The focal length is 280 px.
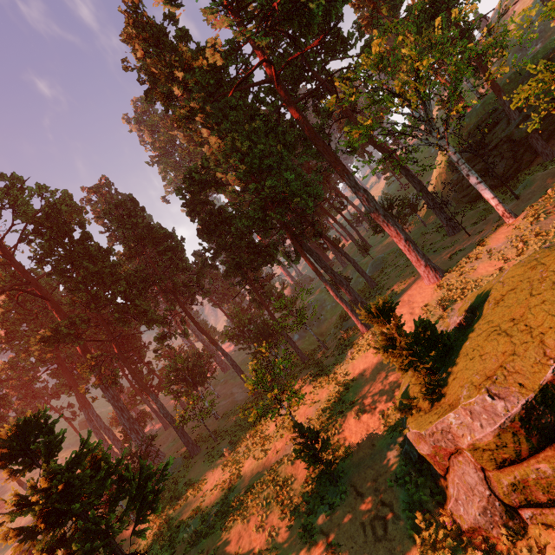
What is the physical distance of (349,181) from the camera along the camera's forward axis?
21516mm

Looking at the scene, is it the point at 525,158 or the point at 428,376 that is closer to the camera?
the point at 428,376

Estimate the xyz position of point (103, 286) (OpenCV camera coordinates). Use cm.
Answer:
(-1911, 100, 3050)

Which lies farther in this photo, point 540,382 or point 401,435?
point 401,435

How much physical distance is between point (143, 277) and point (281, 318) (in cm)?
1587

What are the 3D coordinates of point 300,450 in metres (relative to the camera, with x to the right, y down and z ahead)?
(1.08, 8.11, 13.02)

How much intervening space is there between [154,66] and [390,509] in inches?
1390

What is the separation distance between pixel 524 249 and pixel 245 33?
2145 cm

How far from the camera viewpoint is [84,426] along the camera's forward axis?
67.1 metres

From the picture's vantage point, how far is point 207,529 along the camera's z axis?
630 inches

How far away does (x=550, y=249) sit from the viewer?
797 cm

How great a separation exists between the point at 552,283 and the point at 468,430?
4.29 meters

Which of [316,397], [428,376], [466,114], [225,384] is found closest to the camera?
[428,376]

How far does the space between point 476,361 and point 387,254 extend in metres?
32.7

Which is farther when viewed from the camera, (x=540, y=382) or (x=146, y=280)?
(x=146, y=280)

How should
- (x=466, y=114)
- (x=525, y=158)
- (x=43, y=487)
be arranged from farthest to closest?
(x=466, y=114) → (x=525, y=158) → (x=43, y=487)

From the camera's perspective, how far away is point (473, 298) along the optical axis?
1081 cm

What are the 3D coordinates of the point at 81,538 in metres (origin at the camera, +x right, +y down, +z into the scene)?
(-7.07, 9.46, 10.04)

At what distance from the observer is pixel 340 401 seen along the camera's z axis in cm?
1825

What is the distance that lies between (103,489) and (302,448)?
372 inches

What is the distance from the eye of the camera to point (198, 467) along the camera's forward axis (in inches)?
972

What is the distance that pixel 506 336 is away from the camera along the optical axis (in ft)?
23.5

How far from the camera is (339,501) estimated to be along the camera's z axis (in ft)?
39.7
